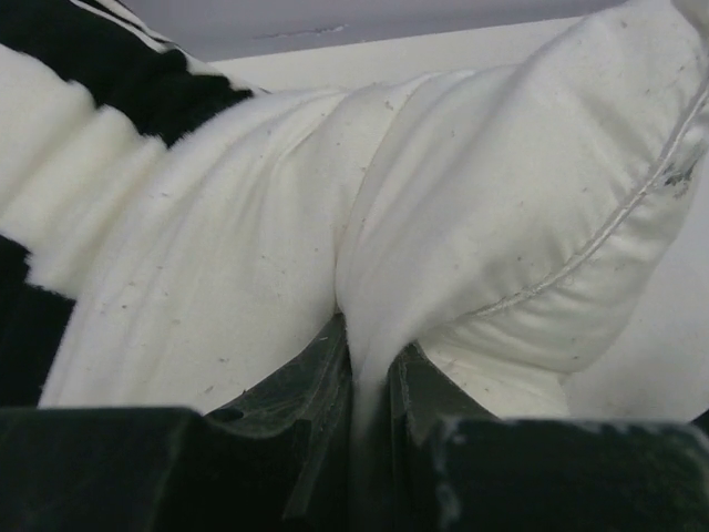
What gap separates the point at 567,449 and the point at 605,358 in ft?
1.428

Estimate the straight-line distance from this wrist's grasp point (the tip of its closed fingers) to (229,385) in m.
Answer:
0.050

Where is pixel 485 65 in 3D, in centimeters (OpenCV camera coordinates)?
(15.3, -23.1, 54.6)

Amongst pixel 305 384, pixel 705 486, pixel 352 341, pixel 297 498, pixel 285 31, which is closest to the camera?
pixel 705 486

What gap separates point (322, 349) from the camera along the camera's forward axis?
111mm

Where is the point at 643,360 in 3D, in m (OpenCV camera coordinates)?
(0.262, 0.086, 0.414)

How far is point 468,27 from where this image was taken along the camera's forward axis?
0.570 meters

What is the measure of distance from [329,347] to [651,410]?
1.310ft

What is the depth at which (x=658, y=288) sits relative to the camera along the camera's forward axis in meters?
0.454

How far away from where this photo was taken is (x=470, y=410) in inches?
3.02

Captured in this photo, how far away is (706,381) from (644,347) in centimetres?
6.9

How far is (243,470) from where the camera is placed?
0.047m

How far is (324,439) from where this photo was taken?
7.9cm

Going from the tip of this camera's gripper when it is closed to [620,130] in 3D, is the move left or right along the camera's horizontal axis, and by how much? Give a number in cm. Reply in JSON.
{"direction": "right", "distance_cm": 6.7}

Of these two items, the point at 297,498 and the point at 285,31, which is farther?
the point at 285,31

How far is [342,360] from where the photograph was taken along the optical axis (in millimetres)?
111

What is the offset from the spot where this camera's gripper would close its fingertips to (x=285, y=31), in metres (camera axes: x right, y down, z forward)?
(-0.073, -0.249, 0.328)

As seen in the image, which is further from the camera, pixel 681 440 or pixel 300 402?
pixel 300 402

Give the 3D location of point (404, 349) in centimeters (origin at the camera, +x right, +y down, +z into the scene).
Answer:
(1.2, 1.9, 11.1)

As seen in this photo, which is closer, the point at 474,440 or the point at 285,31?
the point at 474,440

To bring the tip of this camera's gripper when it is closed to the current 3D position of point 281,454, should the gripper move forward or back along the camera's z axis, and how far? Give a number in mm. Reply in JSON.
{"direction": "back", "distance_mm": 93}

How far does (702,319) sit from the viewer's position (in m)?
0.449

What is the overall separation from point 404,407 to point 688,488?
0.171ft

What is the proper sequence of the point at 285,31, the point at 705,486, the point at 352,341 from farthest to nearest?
the point at 285,31 > the point at 352,341 > the point at 705,486

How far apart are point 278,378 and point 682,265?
1.720 feet

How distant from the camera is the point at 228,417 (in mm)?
74
